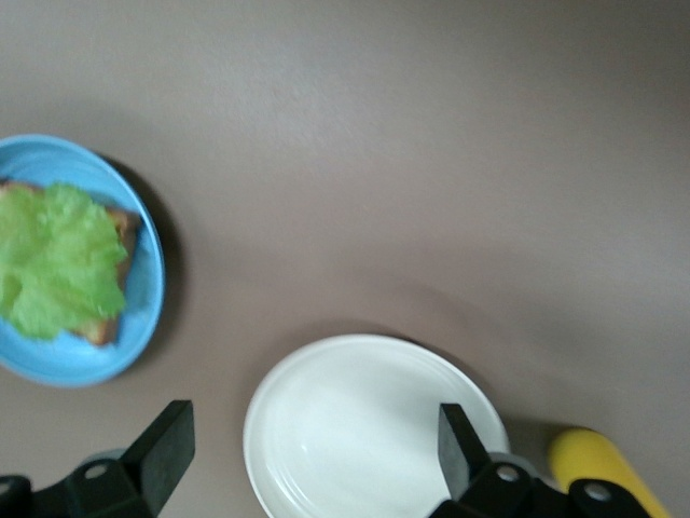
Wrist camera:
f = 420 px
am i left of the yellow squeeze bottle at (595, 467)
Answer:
Yes
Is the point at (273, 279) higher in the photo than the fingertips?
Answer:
Yes
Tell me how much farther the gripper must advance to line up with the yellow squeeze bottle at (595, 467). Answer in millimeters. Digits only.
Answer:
97
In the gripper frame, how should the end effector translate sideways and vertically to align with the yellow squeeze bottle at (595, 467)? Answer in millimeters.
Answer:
right by 175 and down by 88
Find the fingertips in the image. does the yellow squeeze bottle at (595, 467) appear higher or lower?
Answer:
Lower
